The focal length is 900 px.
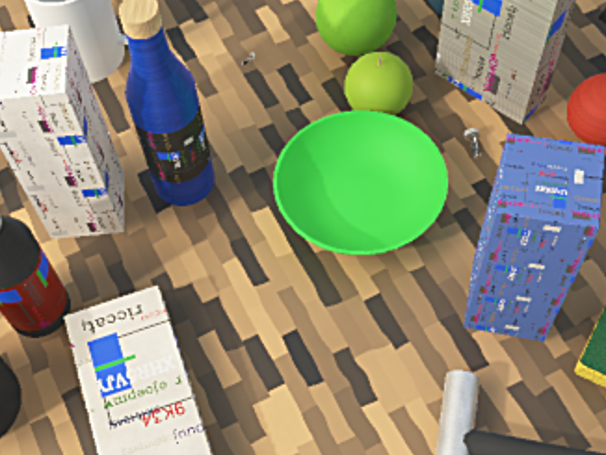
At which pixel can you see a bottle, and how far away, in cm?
[164, 108], 72.9 cm

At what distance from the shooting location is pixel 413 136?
845mm

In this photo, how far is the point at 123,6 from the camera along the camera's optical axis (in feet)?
2.201

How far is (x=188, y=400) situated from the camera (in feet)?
2.339

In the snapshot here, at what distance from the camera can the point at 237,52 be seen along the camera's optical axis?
94.8cm

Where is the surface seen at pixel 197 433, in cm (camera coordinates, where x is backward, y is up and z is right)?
(-69.9, -16.3, -8.3)

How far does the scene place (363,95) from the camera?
85.4 cm

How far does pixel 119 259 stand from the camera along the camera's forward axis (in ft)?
2.706

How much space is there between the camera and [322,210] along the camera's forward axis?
83.9cm

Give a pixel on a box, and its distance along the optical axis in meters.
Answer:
[534, 234], 0.631 meters

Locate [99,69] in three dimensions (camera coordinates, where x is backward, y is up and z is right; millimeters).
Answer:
(-924, 165, -212)

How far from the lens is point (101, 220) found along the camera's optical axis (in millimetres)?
817
